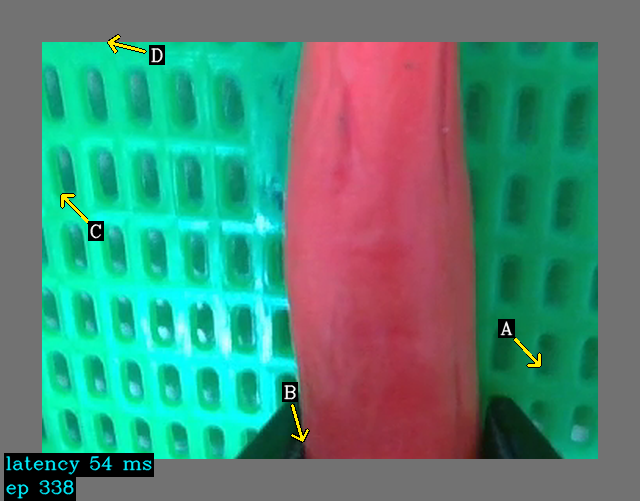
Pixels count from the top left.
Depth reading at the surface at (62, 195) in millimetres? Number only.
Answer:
100
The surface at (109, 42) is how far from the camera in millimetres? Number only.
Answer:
88
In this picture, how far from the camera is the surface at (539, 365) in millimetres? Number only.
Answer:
92
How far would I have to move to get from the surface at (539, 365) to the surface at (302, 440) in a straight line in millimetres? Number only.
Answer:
38
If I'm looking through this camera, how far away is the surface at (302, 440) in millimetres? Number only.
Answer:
81
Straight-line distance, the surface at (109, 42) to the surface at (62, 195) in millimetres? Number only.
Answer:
25
